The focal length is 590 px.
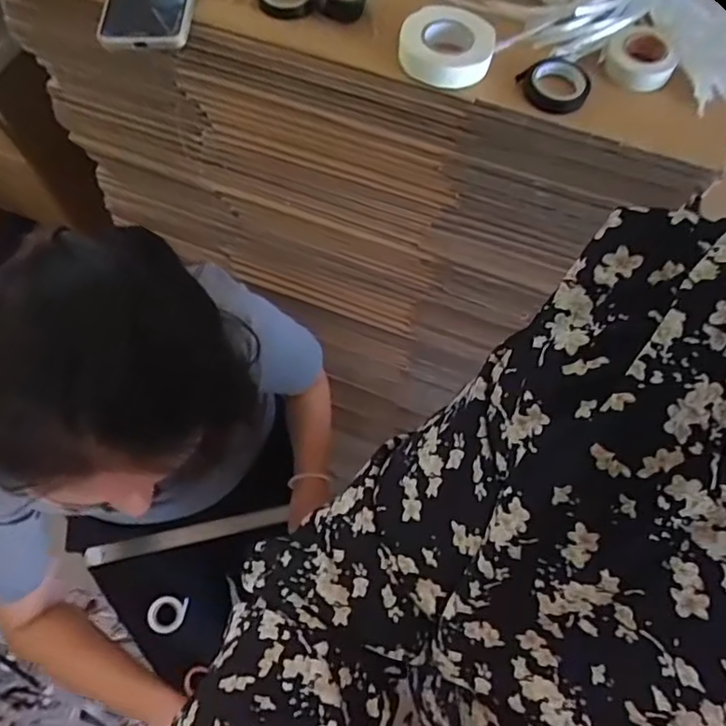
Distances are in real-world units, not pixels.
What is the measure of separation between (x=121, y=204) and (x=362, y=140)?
1.380ft

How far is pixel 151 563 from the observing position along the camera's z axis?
0.90m

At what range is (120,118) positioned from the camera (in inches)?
26.12

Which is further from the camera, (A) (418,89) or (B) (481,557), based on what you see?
(A) (418,89)

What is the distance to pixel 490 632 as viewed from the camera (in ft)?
0.87

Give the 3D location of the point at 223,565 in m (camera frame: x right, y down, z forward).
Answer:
(-0.220, 0.321, 0.933)

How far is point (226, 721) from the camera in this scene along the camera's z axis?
0.26 meters

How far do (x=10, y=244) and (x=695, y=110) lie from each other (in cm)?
160.5

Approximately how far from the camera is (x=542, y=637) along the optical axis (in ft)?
0.84

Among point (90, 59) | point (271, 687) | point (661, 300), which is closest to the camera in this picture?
point (661, 300)

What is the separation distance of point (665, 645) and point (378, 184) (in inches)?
19.40

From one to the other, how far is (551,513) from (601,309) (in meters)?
0.08

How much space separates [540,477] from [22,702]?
3.277ft

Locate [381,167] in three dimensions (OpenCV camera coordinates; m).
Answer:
(0.018, -0.194, 0.586)

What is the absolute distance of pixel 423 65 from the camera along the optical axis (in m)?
0.47

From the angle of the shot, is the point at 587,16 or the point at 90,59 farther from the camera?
the point at 90,59

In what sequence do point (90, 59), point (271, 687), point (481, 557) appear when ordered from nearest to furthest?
point (481, 557) < point (271, 687) < point (90, 59)

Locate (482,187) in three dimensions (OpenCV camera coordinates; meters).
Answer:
(0.112, -0.165, 0.552)

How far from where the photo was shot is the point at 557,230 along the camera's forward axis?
0.56m

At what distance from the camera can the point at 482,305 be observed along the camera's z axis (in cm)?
70.3

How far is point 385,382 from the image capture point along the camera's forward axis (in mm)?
1001

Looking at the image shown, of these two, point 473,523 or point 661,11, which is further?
point 661,11

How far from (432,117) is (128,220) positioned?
0.51 metres
